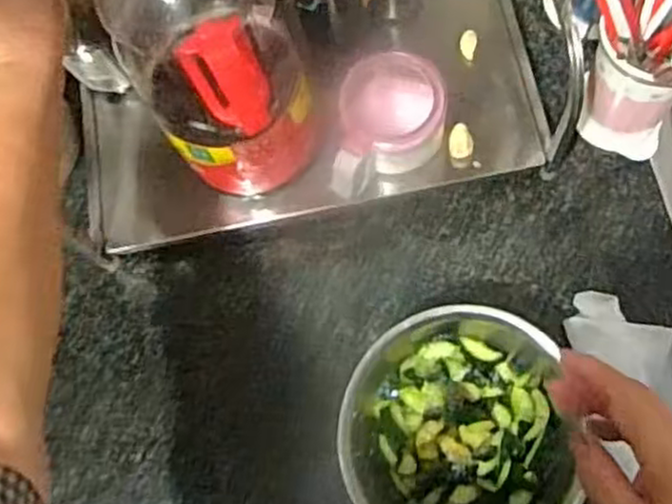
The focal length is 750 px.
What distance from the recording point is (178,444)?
2.121 ft

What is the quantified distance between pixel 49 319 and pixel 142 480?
0.925 ft

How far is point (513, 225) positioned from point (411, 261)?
97 millimetres

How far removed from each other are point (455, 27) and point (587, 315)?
28.6 centimetres

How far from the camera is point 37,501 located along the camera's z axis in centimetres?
35.5

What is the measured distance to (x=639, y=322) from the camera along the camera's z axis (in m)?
0.620

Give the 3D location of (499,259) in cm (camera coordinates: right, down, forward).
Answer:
(14.7, 0.5, 65.0)

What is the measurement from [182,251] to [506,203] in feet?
0.957

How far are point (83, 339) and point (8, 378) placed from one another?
0.318 meters

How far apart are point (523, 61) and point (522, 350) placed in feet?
0.856

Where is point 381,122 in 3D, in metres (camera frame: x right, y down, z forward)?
(0.040, -0.110, 0.613)

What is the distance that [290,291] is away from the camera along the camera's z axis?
660 mm

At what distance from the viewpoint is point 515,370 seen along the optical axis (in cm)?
58.5

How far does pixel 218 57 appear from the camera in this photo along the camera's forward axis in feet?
1.500

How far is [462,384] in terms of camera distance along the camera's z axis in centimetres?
58.5

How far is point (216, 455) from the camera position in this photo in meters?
0.640

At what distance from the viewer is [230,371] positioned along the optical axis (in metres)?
0.654

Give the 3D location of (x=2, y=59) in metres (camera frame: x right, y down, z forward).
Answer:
(-0.188, -0.113, 0.444)
